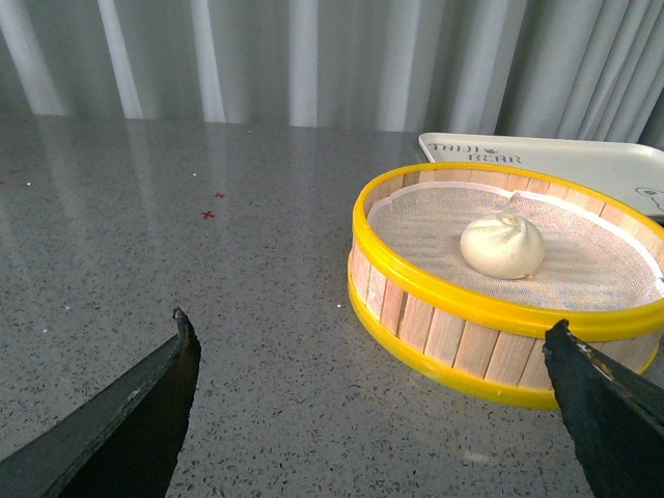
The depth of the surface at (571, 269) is 31.1 centimeters.
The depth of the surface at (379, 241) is 25.7 centimeters.
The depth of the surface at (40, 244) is 36.4 centimeters.
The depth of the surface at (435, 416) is 22.7 centimeters.
